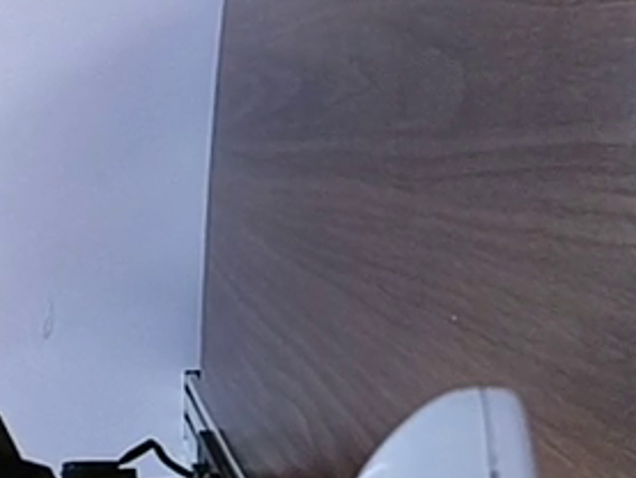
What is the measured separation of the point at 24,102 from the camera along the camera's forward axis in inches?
25.80

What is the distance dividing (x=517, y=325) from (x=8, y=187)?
562 mm

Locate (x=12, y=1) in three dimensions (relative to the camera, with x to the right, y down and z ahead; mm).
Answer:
(-271, -212, 636)

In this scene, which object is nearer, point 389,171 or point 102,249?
point 389,171

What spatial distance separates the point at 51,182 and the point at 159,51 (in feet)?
0.493

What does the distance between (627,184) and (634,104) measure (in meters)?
0.020

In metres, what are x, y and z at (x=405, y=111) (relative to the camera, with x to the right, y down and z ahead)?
(0.033, -0.050, 0.300)

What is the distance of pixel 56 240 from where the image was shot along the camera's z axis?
26.99 inches

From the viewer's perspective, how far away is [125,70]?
2.207ft

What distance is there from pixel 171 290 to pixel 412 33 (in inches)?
18.75

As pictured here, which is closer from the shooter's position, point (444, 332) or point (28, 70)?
point (444, 332)

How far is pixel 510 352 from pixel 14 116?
0.560m

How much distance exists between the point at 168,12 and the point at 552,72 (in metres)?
0.527

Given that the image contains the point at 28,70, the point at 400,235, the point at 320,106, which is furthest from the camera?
the point at 28,70

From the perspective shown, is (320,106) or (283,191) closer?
(320,106)

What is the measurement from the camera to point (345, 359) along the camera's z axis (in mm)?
353

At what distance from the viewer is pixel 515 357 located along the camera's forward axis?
223 millimetres

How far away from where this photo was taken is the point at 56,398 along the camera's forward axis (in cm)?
71.4

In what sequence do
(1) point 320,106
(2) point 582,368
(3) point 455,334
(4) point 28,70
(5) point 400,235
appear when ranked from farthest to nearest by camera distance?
(4) point 28,70
(1) point 320,106
(5) point 400,235
(3) point 455,334
(2) point 582,368

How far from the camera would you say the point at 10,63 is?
645 millimetres

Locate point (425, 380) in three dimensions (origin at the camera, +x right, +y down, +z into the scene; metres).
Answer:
(0.039, 0.051, 0.278)

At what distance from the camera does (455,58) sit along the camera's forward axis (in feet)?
0.861

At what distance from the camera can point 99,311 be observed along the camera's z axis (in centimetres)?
70.9
